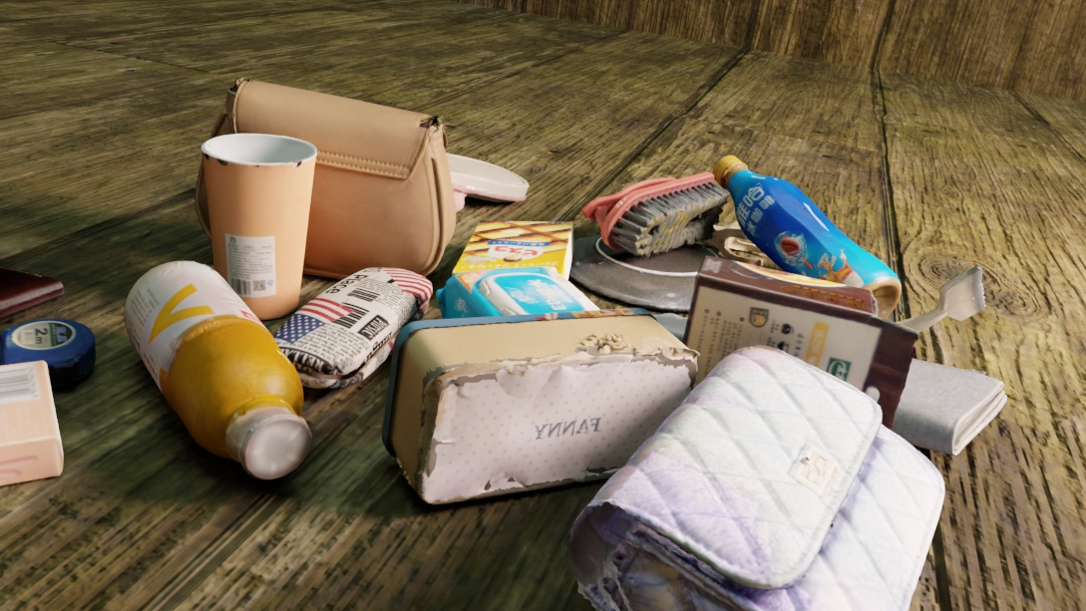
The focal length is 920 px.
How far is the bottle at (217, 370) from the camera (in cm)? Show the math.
Edge pixels: (149, 269), (291, 472)
Physical size across the view ≈ 14.3 cm
Size in pixels = √((291 − 149)² + (472 − 269)²) = 248 px
Distance = focal length × physical size / size in pixels = 920 × 14.3 / 248 = 53.0 cm
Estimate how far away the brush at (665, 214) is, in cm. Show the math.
Edge pixels: (600, 232), (729, 194)
Physical size across the view ≈ 12.2 cm
Size in pixels = √((729 − 600)² + (232 − 194)²) = 134 px
Distance = focal length × physical size / size in pixels = 920 × 12.2 / 134 = 83.8 cm
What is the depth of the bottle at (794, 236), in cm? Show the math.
Edge pixels: (715, 163), (890, 316)
Physical size across the view ≈ 20.8 cm
Size in pixels = √((890 − 715)² + (316 − 163)²) = 232 px
Distance = focal length × physical size / size in pixels = 920 × 20.8 / 232 = 82.5 cm
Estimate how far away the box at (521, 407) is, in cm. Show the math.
Edge pixels: (384, 409), (689, 391)
Physical size across the view ≈ 17.1 cm
Size in pixels = √((689 − 384)² + (409 − 391)²) = 306 px
Distance = focal length × physical size / size in pixels = 920 × 17.1 / 306 = 51.4 cm
